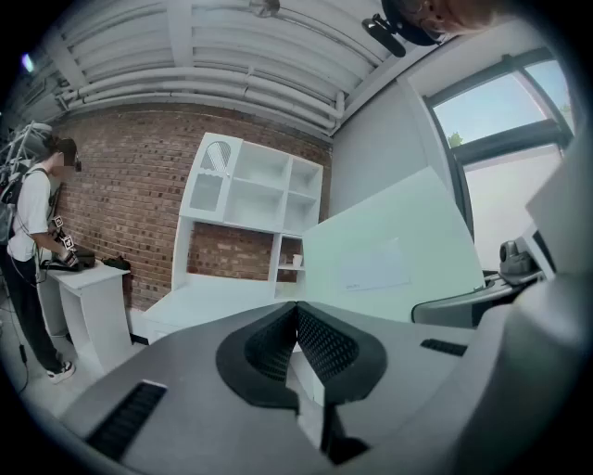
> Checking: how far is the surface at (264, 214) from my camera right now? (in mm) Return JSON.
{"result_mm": 1203}
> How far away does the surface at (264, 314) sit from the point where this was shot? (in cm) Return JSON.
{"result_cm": 8.4}
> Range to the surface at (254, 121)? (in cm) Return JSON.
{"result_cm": 123.6}
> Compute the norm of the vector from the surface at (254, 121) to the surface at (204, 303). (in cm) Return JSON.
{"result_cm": 175.5}
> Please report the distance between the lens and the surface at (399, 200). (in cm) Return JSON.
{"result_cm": 14.4}
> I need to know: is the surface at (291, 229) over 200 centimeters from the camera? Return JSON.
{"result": false}
